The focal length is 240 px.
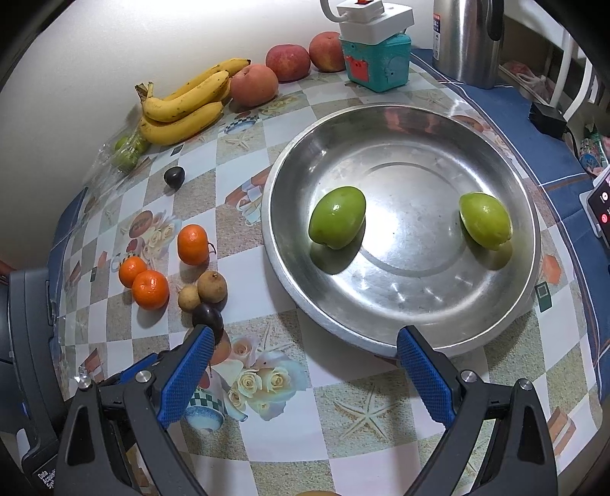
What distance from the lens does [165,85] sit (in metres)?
0.307

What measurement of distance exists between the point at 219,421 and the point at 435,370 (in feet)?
0.579

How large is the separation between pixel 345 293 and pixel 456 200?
0.440 feet

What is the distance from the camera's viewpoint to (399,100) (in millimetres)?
237

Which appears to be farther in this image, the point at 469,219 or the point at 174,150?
the point at 174,150

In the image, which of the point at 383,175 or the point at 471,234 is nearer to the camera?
the point at 471,234

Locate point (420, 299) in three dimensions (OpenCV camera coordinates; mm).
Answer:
(87, 28, 158)

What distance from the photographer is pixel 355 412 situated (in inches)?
5.52

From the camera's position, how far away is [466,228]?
15.6 centimetres

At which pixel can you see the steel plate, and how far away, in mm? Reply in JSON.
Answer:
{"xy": [381, 125], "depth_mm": 204}

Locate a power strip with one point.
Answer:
(381, 26)

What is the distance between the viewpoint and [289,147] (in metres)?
0.195

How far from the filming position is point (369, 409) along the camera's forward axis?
0.139 meters

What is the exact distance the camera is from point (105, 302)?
0.238 meters

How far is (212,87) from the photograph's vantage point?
261 mm

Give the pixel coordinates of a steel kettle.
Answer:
(467, 41)

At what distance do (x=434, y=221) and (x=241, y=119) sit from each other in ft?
0.944

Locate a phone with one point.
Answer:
(600, 206)

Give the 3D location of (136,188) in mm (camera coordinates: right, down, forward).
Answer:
(-274, -122, 299)

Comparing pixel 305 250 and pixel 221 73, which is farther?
pixel 221 73

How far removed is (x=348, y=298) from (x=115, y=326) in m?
0.284
